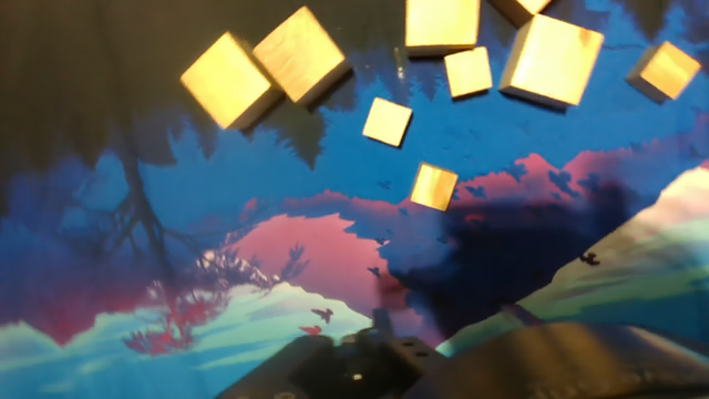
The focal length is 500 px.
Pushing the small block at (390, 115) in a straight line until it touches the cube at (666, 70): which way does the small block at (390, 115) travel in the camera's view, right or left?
Right
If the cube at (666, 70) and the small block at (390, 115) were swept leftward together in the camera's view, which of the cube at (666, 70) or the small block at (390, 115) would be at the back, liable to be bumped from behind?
The cube
